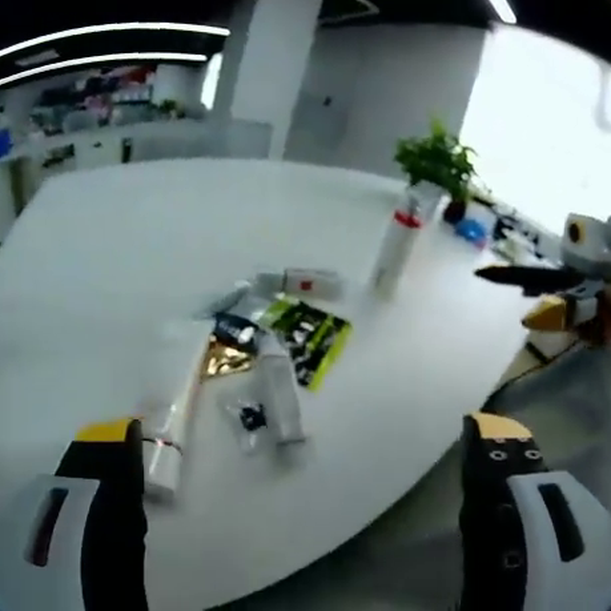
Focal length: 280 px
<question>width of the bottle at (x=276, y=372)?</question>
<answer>approx. 3.2 centimeters</answer>
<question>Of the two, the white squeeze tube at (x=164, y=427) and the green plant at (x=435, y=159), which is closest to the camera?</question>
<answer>the white squeeze tube</answer>
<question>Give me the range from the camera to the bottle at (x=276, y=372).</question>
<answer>approx. 23.6 centimeters</answer>
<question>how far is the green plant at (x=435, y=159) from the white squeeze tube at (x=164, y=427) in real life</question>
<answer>approx. 112.3 centimeters</answer>
